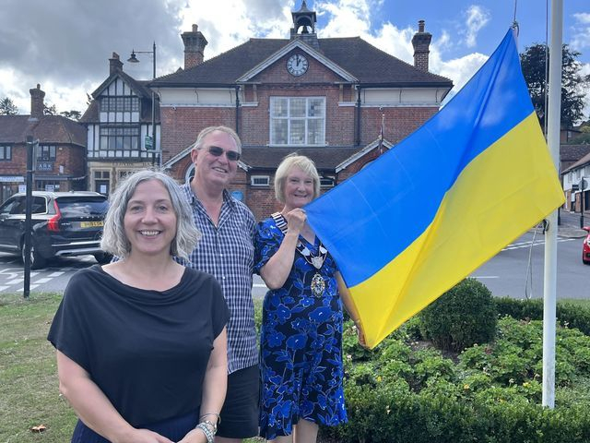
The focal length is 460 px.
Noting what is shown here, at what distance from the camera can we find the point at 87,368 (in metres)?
1.81

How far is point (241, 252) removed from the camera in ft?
8.46

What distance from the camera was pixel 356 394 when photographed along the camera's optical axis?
371cm

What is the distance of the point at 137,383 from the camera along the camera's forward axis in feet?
5.90

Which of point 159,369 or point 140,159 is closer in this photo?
point 159,369

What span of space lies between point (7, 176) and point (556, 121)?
1780 inches

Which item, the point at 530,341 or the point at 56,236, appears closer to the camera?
the point at 530,341

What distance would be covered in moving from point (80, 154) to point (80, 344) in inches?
1703

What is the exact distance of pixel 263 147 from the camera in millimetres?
24047

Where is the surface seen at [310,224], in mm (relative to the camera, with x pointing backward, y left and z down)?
(-2963, -98, 21)

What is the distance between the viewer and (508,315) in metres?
6.77

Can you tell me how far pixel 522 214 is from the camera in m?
3.08

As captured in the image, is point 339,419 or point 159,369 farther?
point 339,419

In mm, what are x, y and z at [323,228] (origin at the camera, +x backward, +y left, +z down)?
(-3000, -184, 45)

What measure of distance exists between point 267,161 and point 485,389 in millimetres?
19265

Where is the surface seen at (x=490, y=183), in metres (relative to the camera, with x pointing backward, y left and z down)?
(-3.15, -1.34, -0.26)

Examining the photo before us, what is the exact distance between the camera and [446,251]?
3107 millimetres

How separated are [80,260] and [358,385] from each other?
39.8ft

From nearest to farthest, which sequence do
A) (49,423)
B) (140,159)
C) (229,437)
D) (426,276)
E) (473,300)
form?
(229,437)
(426,276)
(49,423)
(473,300)
(140,159)

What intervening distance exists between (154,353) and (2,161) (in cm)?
4613

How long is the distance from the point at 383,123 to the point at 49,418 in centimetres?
2157

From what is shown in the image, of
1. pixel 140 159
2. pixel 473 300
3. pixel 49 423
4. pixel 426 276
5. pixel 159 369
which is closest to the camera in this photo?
pixel 159 369

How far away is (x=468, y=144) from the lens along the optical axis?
3.18 metres
